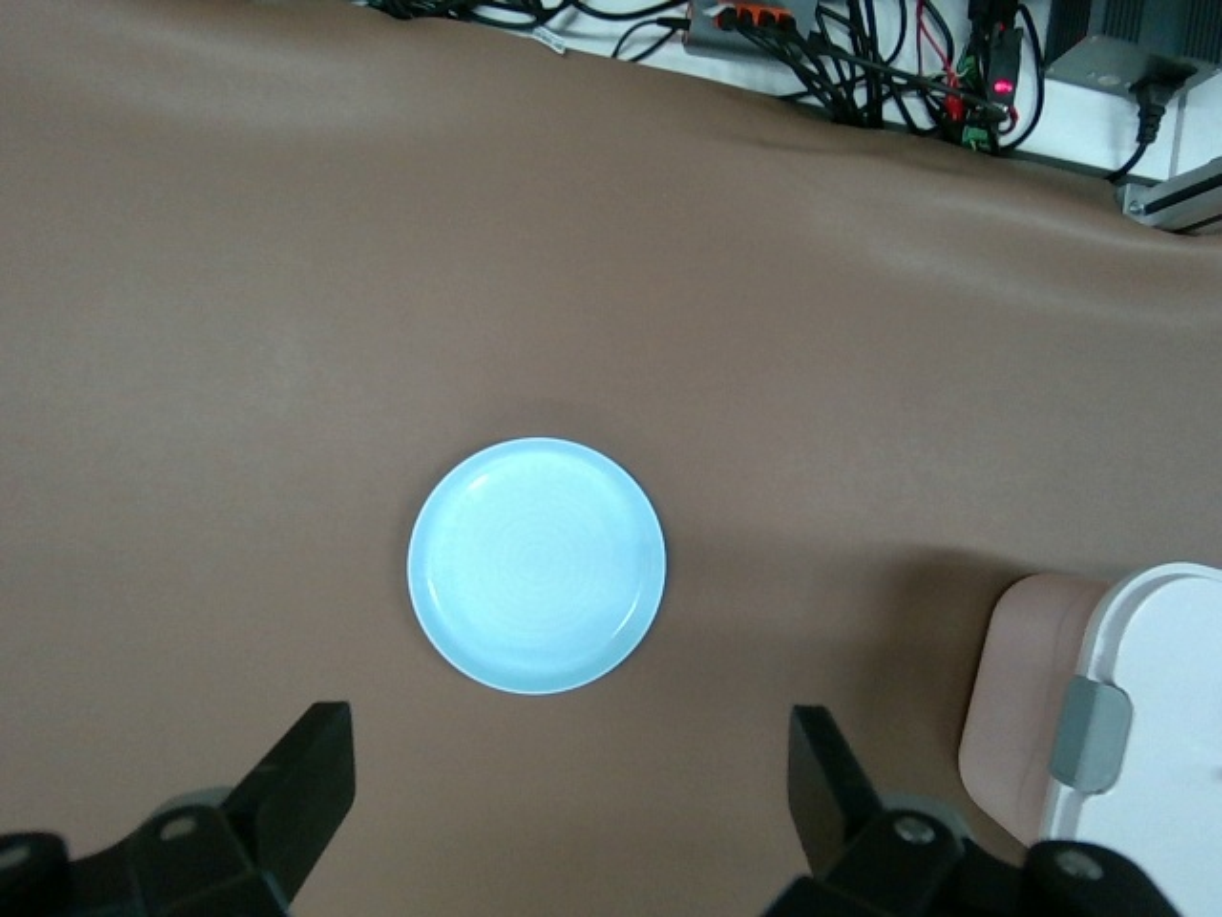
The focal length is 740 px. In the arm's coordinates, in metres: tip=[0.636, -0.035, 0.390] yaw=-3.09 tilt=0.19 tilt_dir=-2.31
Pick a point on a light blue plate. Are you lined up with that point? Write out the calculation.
Light blue plate: pixel (537, 553)
Going straight down, the gripper lands at: (533, 576)
Offset right in the picture ≈ 0.003 m
Offset up in the picture ≈ 0.018 m
Picture right, in the arm's axes = (cos(yaw), sin(yaw)) = (cos(-3.09), sin(-3.09)) = (-0.999, -0.052)
Picture up, in the arm's axes = (-sin(yaw), cos(yaw)) = (0.052, -0.999)
Move = offset right * picture right + offset up * picture up = 0.003 * (-0.999, -0.052) + 0.018 * (0.052, -0.999) = (-0.002, -0.018) m
Target = tip + move = (0.636, -0.035) + (-0.002, -0.018) = (0.634, -0.053) m
Length of the move = sqrt((-0.002)^2 + (-0.018)^2) = 0.018 m
Lined up (within 0.02 m)? 0.018 < 0.02, so yes
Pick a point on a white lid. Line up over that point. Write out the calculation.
White lid: pixel (1152, 644)
Going straight down, the gripper lands at: (533, 576)
Offset right in the picture ≈ 0.371 m
Offset up in the picture ≈ -0.039 m
Picture right, in the arm's axes = (cos(yaw), sin(yaw)) = (cos(-3.09), sin(-3.09)) = (-0.999, -0.052)
Picture up, in the arm's axes = (-sin(yaw), cos(yaw)) = (0.052, -0.999)
Move = offset right * picture right + offset up * picture up = 0.371 * (-0.999, -0.052) + (-0.039) * (0.052, -0.999) = (-0.373, 0.020) m
Target = tip + move = (0.636, -0.035) + (-0.373, 0.020) = (0.263, -0.015) m
Length of the move = sqrt((-0.373)^2 + 0.020^2) = 0.374 m
Lined up before moving (within 0.02 m)? 0.374 >= 0.02, so no
